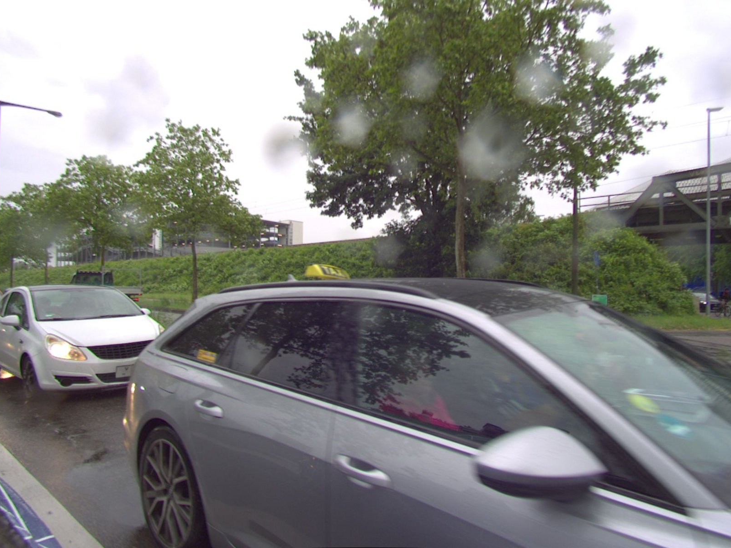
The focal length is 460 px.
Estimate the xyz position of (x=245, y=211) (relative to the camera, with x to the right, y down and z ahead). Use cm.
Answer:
(-742, -374, 2824)

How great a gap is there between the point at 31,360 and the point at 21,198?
5052 centimetres

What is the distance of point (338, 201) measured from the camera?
28673 mm

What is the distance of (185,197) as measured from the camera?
1127 inches

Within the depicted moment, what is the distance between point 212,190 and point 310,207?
20.1 ft

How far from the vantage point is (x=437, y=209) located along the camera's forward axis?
79.6ft

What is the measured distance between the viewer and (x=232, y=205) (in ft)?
83.6

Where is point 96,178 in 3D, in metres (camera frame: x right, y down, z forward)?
(-21.19, -7.34, 36.02)

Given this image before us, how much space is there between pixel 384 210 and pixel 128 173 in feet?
86.0

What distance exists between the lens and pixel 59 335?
18.3 feet

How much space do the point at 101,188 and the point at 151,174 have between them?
1713 centimetres

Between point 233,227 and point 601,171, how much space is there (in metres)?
19.7

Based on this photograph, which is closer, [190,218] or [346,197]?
[190,218]

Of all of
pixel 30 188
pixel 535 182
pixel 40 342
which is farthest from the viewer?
pixel 30 188

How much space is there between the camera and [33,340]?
556 centimetres

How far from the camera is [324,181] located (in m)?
24.2

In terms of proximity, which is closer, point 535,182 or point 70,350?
point 70,350

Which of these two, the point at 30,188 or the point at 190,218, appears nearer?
the point at 190,218

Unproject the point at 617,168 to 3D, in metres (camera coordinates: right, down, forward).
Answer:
(8.76, -3.56, 15.77)

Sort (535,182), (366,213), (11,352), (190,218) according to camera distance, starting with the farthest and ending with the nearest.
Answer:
(190,218) > (366,213) > (535,182) > (11,352)

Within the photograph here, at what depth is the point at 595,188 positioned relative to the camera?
14316 mm

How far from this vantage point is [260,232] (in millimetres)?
29539

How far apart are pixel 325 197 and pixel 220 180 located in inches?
249
